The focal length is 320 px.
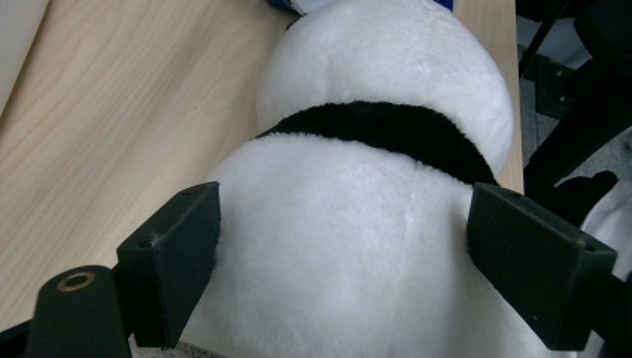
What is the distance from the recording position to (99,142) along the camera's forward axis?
22.1 cm

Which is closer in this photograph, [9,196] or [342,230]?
[342,230]

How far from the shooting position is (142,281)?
0.063 meters

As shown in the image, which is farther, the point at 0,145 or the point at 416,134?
the point at 0,145

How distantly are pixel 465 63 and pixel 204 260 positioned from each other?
5.07 inches

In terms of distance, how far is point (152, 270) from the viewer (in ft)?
0.203

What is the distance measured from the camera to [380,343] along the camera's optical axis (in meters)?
0.088

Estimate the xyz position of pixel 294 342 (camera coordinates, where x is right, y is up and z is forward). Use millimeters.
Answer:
(-6, -44, 88)

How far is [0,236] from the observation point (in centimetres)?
18.7

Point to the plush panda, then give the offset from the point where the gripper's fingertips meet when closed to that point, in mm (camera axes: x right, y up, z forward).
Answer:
(358, 246), offset (2, -12, -21)

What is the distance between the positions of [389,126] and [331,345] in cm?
6.6

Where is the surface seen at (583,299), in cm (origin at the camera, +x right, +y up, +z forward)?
(5.1, -2.3, 6.1)

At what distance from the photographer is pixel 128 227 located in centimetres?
19.9

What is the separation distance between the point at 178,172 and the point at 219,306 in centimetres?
15.5

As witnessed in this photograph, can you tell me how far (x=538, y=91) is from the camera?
123.6cm

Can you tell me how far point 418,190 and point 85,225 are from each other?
0.198 meters

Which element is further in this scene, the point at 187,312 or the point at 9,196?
the point at 9,196

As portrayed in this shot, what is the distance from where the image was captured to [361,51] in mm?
138
